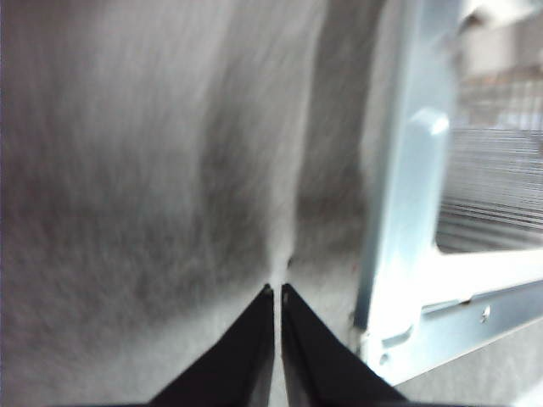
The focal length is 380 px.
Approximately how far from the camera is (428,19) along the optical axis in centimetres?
11.4

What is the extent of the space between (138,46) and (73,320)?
0.248 ft

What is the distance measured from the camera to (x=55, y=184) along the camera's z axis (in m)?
0.10

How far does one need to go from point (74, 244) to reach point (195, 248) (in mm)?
35

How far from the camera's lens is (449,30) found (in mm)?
122

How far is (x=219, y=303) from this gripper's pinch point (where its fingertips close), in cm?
2.3

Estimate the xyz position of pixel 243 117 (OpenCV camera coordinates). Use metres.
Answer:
(-0.011, -0.029, 0.129)

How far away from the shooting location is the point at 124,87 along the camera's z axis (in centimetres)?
10.4

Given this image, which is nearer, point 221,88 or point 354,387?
point 354,387

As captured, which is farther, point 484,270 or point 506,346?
point 506,346

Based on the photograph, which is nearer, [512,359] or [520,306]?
[520,306]

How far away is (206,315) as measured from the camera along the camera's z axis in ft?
0.42

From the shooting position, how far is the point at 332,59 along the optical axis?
0.495ft

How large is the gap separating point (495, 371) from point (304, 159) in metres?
0.29

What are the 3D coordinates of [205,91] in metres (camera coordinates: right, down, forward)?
(-0.022, -0.035, 0.119)

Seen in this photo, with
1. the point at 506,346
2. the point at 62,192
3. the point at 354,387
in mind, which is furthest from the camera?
the point at 506,346

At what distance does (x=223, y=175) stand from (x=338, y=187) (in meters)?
0.06

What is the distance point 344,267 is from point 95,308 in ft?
0.34

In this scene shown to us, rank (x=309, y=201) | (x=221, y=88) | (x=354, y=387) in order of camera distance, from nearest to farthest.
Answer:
(x=354, y=387)
(x=221, y=88)
(x=309, y=201)

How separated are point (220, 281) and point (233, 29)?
0.272 ft

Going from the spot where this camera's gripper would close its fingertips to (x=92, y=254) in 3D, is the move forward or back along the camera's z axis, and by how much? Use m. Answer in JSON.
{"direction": "back", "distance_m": 0.019}

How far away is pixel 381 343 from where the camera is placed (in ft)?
0.39

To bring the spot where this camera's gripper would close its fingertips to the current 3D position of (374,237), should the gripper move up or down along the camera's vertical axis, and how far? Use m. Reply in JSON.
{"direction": "up", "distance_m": 0.020}

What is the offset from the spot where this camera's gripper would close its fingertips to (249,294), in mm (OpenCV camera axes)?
(-11, 3, 16)

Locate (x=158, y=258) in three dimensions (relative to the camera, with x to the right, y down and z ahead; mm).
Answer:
(-36, 16, 116)

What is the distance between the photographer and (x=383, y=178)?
0.11 m

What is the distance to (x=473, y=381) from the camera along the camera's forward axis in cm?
29.3
